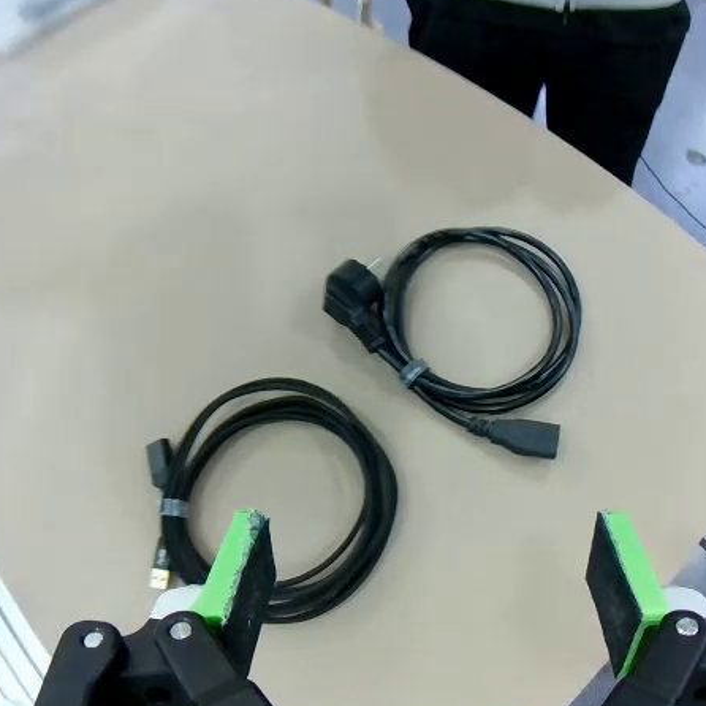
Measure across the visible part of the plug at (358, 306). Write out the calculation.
Actual span ≈ 3.7 cm
Endpoints: (342, 323), (380, 285)
Span in pixels = sqrt((380 - 342)^2 + (323 - 285)^2) = 54 px
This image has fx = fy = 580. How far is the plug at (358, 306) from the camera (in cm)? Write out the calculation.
Depth = focal length * actual span / span in pixels = 580 * 3.7 / 54 = 39.7 cm
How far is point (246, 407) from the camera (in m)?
0.374
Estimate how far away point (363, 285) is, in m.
0.391
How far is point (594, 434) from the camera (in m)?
0.386
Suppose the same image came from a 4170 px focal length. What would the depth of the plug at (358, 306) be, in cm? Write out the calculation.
Depth = focal length * actual span / span in pixels = 4170 * 3.7 / 54 = 285.7 cm
